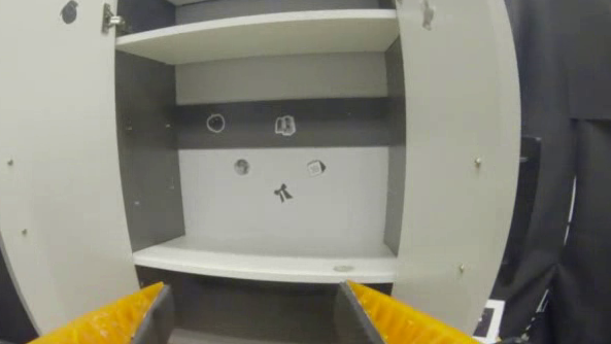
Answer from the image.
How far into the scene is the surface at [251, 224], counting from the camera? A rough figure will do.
0.83 m
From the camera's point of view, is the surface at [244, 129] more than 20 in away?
Yes
